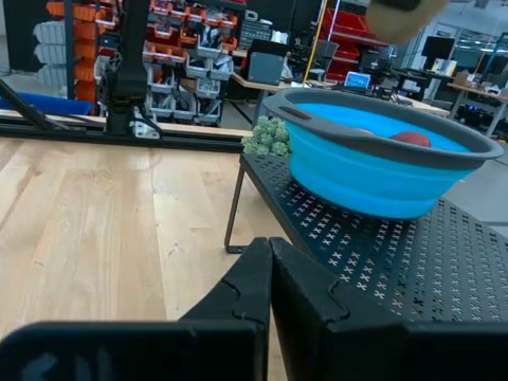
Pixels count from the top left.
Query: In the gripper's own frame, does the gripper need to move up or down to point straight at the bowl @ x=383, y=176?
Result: down
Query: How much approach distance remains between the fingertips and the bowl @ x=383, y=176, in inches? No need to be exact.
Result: 6 inches
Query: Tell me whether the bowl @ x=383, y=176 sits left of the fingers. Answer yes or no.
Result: no
